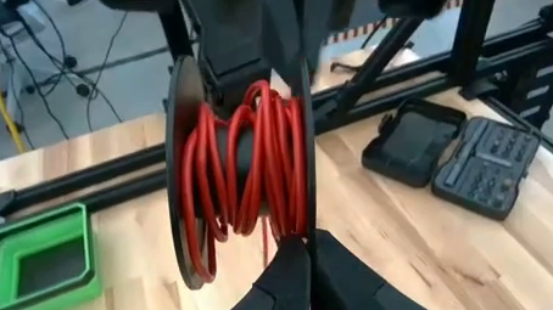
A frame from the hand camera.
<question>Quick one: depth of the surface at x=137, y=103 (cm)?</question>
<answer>212.2 cm</answer>
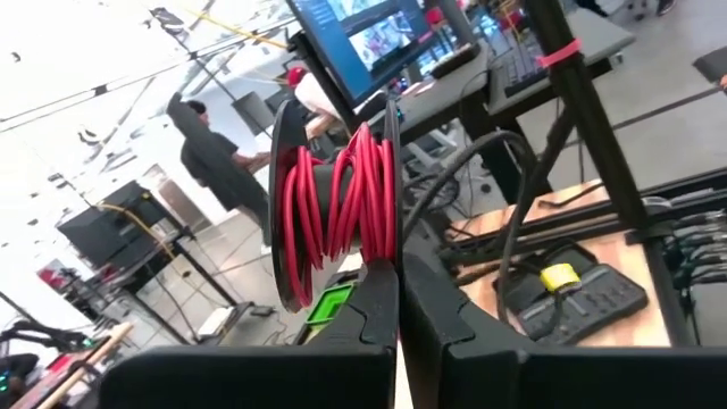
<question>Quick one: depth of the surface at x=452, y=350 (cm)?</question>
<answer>5.9 cm</answer>
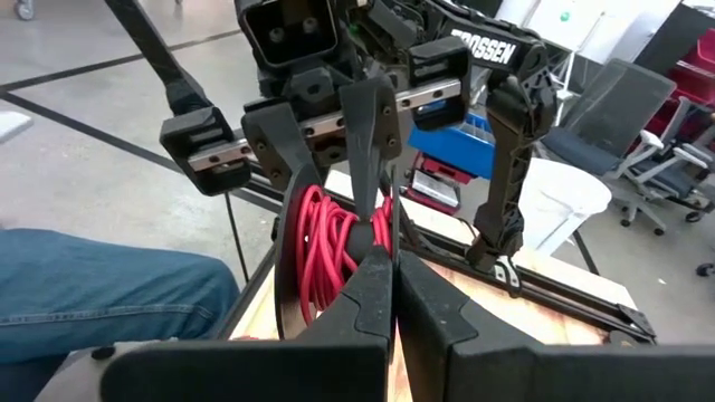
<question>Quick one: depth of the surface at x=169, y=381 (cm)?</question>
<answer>3.5 cm</answer>
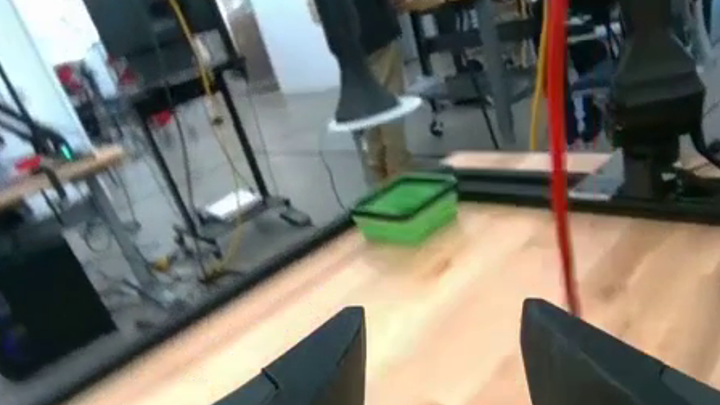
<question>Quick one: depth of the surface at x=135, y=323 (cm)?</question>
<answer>247.3 cm</answer>
